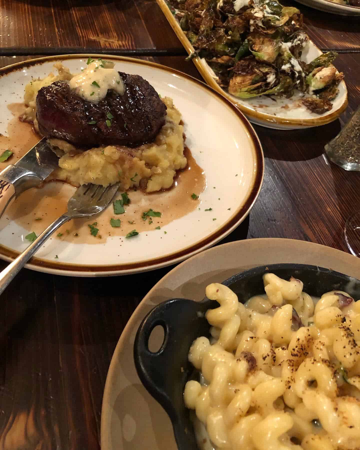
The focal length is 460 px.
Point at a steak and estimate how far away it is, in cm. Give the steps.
Pixel: (98, 117)
Opposite edges: (37, 115), (165, 113)
Size in pixels = √((165 - 37)² + (115 - 113)²) = 128 px
Physical size ≈ 10.3 cm
Distance from the camera = focal length × physical size / size in pixels = 460 × 10.3 / 128 = 37.0 cm
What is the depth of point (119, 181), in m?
0.37
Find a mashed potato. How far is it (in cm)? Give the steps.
Pixel: (115, 158)
Opposite edges: (21, 118), (183, 168)
Size in pixels = √((183 - 21)² + (168 - 118)²) = 170 px
Physical size ≈ 13.7 cm
Distance from the camera = focal length × physical size / size in pixels = 460 × 13.7 / 170 = 37.1 cm
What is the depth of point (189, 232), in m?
0.34
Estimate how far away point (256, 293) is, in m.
0.28
